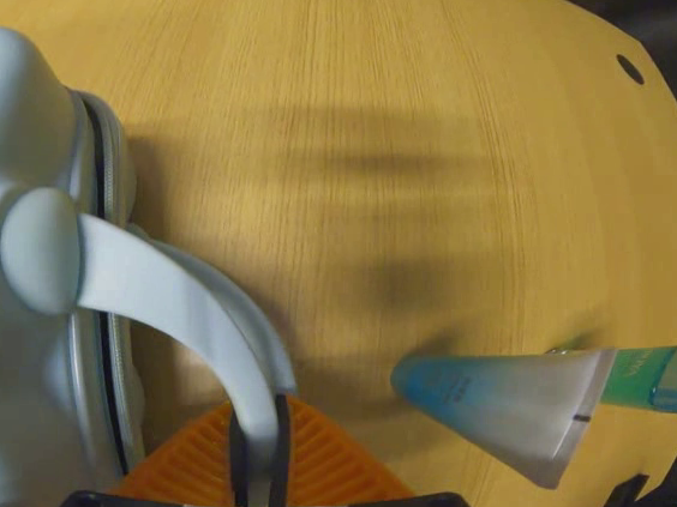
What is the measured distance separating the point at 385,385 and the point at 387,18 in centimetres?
31.3

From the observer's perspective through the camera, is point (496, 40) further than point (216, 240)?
Yes

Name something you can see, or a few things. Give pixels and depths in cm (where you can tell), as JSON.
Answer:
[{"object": "white-and-teal skin care tube", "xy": [521, 391]}, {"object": "wooden table", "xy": [390, 110], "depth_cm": 23.9}]

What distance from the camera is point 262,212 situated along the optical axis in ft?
0.68

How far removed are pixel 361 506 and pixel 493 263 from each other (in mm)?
196

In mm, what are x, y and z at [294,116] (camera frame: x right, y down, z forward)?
(-25, -96, 223)

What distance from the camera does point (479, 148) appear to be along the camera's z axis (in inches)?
9.84

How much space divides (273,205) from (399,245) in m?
0.08

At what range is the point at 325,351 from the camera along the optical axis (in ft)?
0.66

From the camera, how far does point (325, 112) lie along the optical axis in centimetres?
22.8

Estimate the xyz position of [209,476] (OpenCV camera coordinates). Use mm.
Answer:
(-33, 72, 86)

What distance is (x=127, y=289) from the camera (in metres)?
0.10

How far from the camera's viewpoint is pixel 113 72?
0.20 m

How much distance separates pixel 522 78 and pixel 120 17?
0.35 meters

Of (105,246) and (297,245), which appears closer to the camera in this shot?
(105,246)

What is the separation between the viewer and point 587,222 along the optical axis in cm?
26.6

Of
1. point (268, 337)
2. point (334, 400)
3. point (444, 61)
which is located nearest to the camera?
point (268, 337)

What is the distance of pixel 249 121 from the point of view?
0.709ft
